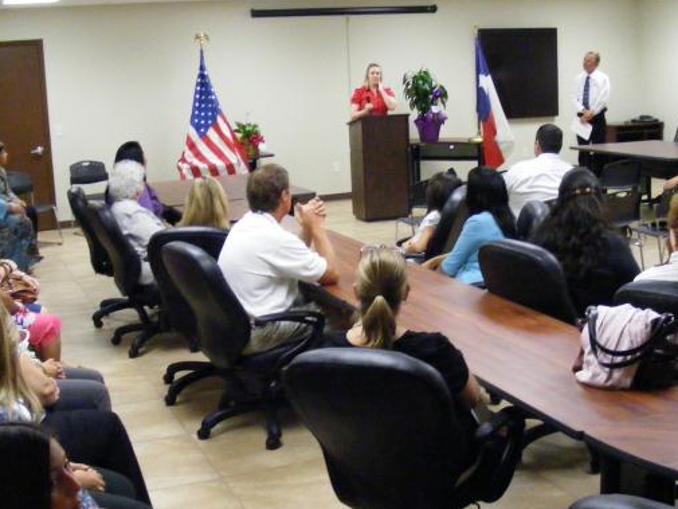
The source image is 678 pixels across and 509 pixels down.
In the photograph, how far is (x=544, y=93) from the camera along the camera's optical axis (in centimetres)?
1296

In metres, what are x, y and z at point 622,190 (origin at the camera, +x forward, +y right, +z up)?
(8.31, 2.39, 0.54)

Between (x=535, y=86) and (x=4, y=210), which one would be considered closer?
(x=4, y=210)

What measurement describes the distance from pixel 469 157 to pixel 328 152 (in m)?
1.87

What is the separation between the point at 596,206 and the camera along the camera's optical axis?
394 centimetres

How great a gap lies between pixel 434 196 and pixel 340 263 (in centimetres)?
90

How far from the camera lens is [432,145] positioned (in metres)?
10.9

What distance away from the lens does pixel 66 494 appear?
6.72ft

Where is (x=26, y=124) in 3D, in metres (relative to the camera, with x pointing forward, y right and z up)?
(10.62, -3.37, 1.40)

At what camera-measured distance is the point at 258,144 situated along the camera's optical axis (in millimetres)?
10785

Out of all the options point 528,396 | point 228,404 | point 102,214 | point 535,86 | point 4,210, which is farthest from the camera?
point 535,86

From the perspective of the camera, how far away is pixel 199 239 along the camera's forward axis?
4.91 meters

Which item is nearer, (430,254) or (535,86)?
(430,254)

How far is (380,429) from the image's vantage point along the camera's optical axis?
2.61 metres

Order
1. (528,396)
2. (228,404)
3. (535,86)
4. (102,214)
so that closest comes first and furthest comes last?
(528,396) → (228,404) → (102,214) → (535,86)

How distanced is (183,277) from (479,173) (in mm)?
1484

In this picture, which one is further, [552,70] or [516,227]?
[552,70]

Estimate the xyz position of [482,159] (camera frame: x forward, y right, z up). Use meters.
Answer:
(10.91, 1.59, 1.06)

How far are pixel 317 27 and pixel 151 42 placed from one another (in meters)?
1.98

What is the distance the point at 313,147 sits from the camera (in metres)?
11.9

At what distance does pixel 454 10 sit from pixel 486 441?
10.2 m

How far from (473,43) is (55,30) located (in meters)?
5.10

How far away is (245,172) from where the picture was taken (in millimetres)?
10148
